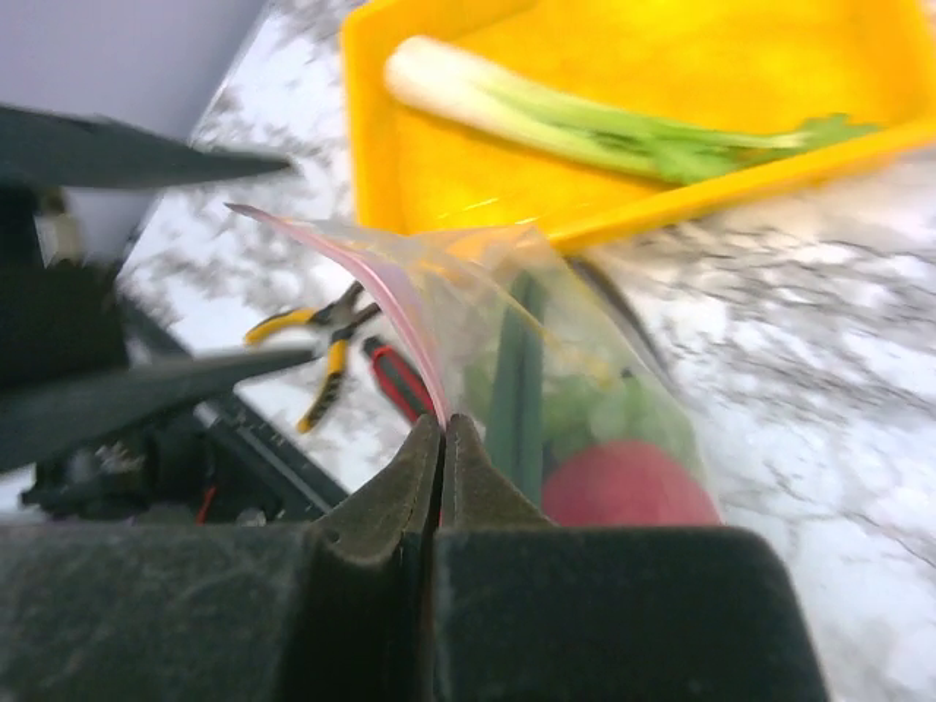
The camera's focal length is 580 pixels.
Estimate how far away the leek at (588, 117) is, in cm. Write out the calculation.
True size ≈ 31.0 cm
Edges: (385, 79), (789, 155)
Apparent size = √((789 - 385)² + (155 - 79)²) = 411 px
Depth = focal length · true size / apparent size = 580 · 31.0 / 411 = 43.7 cm
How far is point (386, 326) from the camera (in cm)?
47.8
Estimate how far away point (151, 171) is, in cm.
15.6
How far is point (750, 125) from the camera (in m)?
0.396
